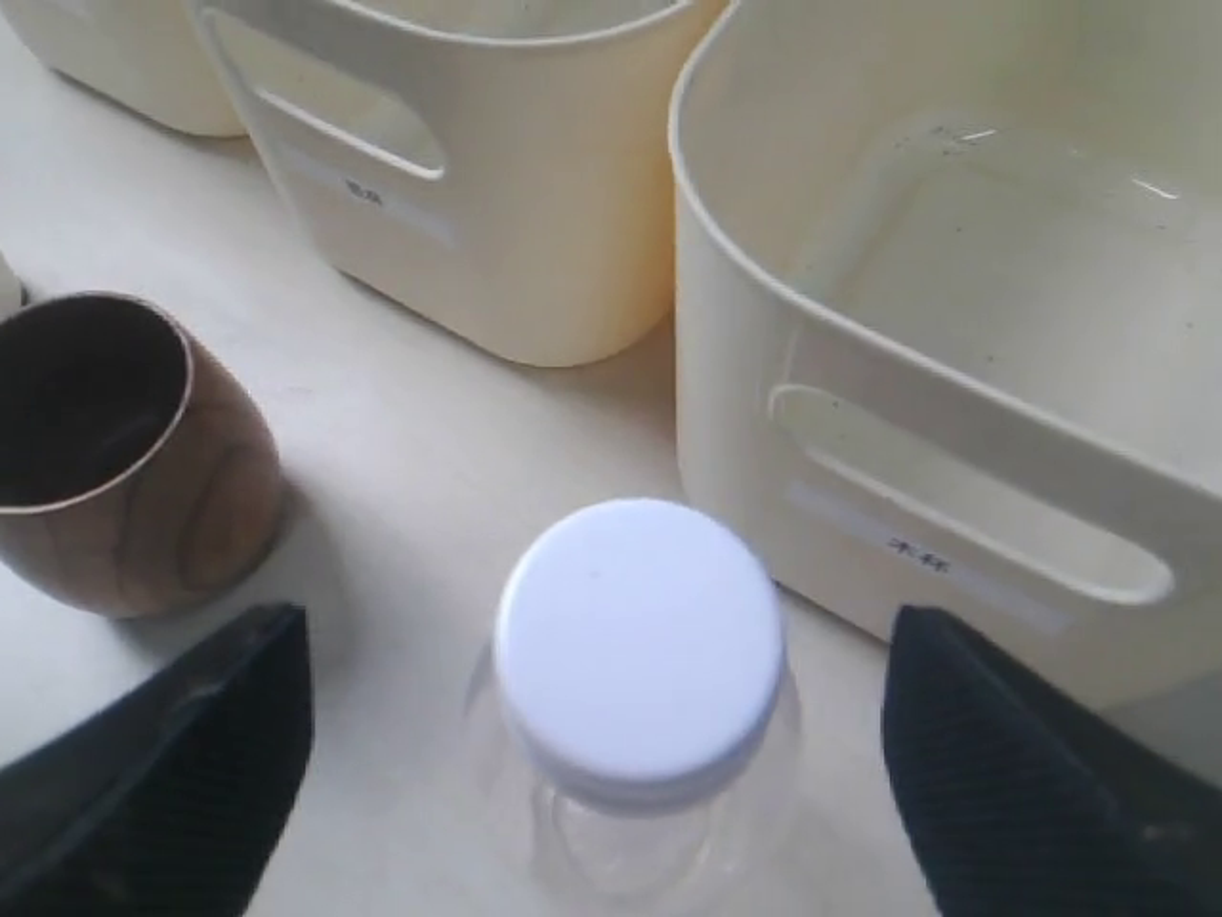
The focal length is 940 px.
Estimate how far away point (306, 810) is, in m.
0.262
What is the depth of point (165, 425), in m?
0.286
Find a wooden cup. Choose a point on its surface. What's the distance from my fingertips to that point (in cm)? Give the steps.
Where the fingertips would meet: at (604, 669), depth ~ 12.0 cm
Wooden cup: at (142, 482), depth ~ 22.9 cm
Forward = object depth - fingertip depth = 22.9 - 12.0 = 10.9 cm
Right of the fingertips ~ -11.2 cm
Down from the fingertips ~ -1.7 cm
Straight-line distance = sqrt(forward**2 + right**2 + down**2) = sqrt(10.9**2 + (-11.2)**2 + (-1.7)**2) = 15.7 cm
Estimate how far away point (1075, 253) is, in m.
0.357
